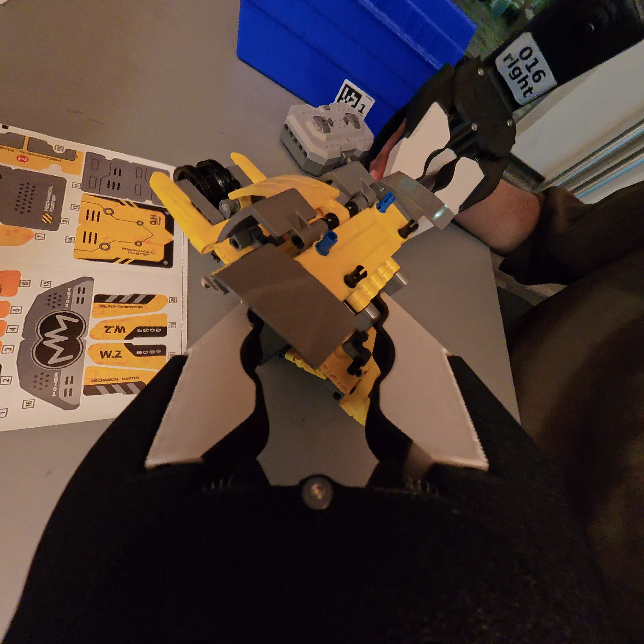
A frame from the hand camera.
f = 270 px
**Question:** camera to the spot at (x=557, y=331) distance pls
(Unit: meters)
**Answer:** 0.319 meters

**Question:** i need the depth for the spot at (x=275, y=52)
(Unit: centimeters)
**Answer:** 28.2 centimeters

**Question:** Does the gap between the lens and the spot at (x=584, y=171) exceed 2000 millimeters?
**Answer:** yes

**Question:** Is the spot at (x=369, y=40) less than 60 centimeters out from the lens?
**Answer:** yes

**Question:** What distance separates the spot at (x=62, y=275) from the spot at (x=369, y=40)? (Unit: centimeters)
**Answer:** 33.0 centimeters

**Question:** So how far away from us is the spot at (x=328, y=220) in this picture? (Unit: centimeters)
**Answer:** 11.5 centimeters

